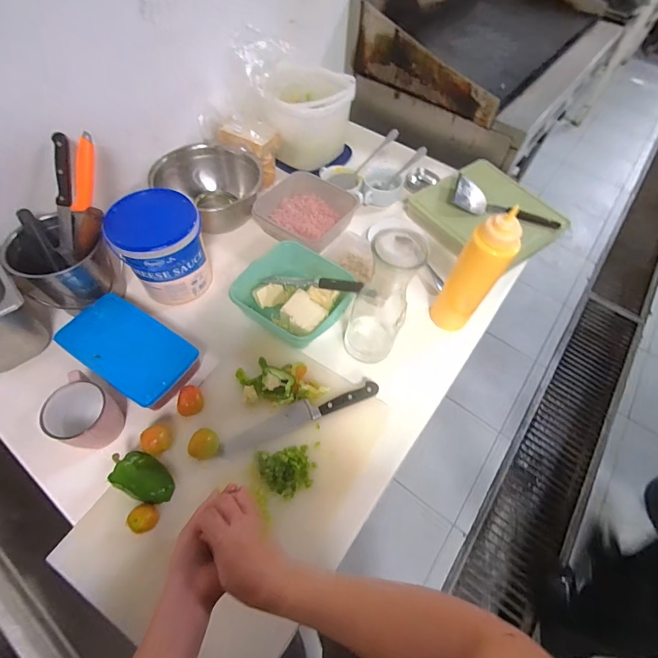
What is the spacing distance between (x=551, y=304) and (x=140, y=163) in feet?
5.984

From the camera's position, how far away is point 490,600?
4.206ft

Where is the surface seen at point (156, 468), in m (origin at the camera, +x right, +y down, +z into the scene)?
(-0.268, 0.216, 0.560)

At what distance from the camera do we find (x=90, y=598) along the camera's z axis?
49.3 cm

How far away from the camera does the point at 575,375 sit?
173.3 cm

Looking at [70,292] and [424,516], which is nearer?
[70,292]

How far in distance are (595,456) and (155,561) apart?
1634 millimetres

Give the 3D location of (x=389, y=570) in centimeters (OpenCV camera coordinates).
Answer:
(20.3, 80.2, 120.0)

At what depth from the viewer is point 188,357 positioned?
0.631 m

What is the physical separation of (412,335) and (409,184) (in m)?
0.494

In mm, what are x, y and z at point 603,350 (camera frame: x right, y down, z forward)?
(1375, 106, 1806)

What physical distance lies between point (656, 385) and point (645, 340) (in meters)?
0.277

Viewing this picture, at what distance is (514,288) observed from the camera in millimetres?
1824

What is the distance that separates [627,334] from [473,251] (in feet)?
5.989

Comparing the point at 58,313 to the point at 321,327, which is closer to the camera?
the point at 321,327

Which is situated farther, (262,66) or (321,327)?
(262,66)

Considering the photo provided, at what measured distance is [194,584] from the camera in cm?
39.4

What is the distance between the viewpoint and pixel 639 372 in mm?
1706

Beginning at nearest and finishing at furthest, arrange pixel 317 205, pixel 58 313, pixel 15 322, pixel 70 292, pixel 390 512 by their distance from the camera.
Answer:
pixel 15 322
pixel 70 292
pixel 58 313
pixel 317 205
pixel 390 512

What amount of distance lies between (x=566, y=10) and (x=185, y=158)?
2.113 metres

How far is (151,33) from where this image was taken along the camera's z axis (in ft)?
2.498

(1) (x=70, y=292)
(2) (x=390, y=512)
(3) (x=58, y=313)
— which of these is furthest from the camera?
(2) (x=390, y=512)

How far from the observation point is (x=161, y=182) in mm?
838
